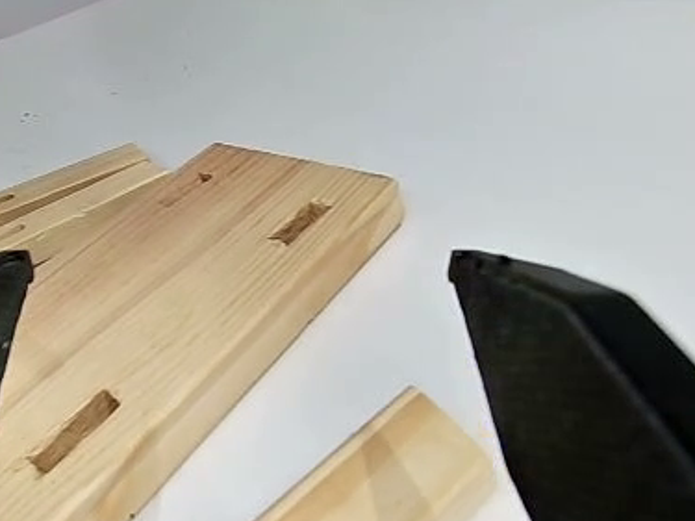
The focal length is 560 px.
How much depth separates point (262, 191) from point (108, 171), in centimetres?
=> 6.2 cm
How much depth separates point (510, 329) from point (314, 117), in centimetres?
=> 31.8 cm
How much depth separates point (186, 167) from point (536, 78), in centimetres?
=> 6.8 cm
Please estimate how far point (108, 171) lies from point (510, 329). [centimetres]
=> 33.4 cm
Depth reading at point (160, 223), in centimetres?
=> 28.7 cm
